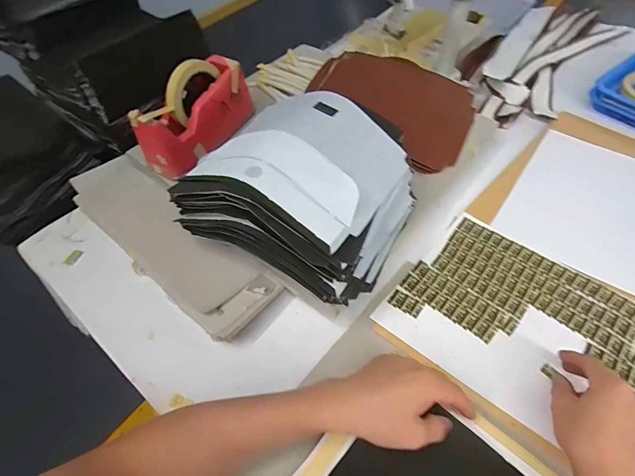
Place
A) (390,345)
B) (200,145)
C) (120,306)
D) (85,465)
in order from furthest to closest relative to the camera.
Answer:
(200,145) > (120,306) > (390,345) > (85,465)

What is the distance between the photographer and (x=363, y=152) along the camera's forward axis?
452 millimetres

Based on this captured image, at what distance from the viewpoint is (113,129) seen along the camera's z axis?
624mm

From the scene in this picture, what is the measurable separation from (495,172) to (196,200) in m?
0.489

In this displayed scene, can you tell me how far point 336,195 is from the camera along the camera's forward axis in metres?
0.404

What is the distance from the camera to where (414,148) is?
56.1 centimetres

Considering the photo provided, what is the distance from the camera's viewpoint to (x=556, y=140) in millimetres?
622

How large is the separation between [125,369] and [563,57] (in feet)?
3.235

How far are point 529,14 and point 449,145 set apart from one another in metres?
0.596

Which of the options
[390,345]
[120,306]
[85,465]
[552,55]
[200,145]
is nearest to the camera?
[85,465]

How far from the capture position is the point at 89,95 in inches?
22.77

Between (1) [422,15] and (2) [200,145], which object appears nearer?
(2) [200,145]

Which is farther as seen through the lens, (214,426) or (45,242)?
(45,242)

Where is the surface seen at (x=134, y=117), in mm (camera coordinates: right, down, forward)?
(-251, -164, 515)

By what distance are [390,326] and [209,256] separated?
1.220 feet

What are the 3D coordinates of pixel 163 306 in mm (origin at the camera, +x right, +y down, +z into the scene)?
(-210, 93, 513)

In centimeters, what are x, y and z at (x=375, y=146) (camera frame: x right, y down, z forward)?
(7.2, -11.2, 46.2)

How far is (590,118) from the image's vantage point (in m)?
0.693

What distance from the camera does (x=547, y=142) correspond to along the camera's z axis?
0.636 meters

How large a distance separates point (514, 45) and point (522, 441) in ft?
2.536

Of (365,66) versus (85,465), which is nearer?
(85,465)

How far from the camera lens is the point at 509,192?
0.599m

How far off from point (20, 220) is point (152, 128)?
0.862 ft
